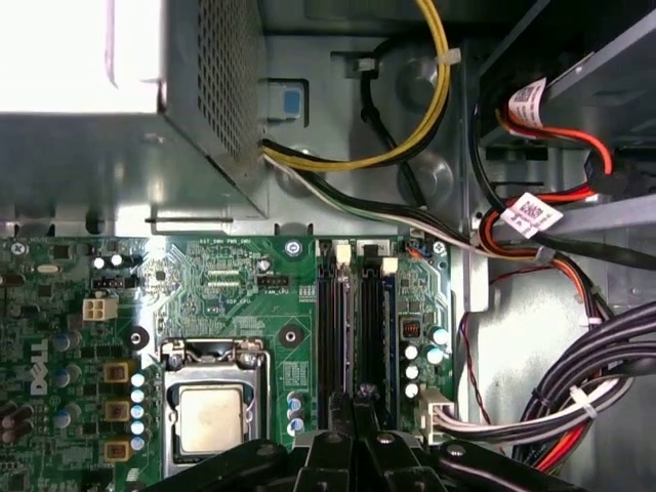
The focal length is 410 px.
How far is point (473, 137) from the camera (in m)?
0.151
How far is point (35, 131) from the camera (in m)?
0.067
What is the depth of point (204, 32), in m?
0.084
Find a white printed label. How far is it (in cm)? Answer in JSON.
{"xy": [529, 215], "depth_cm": 13.2}
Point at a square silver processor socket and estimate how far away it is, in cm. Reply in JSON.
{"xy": [210, 410], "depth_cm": 19.2}
